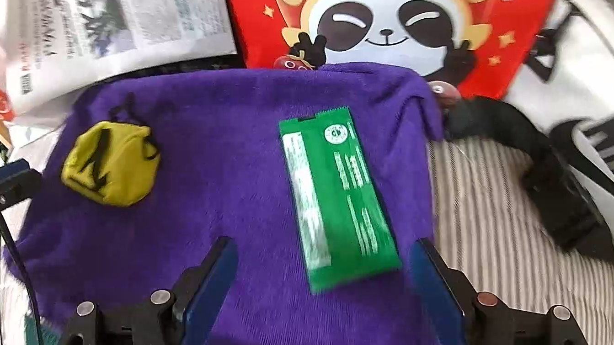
1. More than 1.5 inches wide: is that true of the flat green packet seen at (339, 199)? Return a boolean.
True
2. Please compute the straight-line distance between the flat green packet seen at (339, 199) and the black strap seen at (547, 172).
Approximately 6.3 inches.
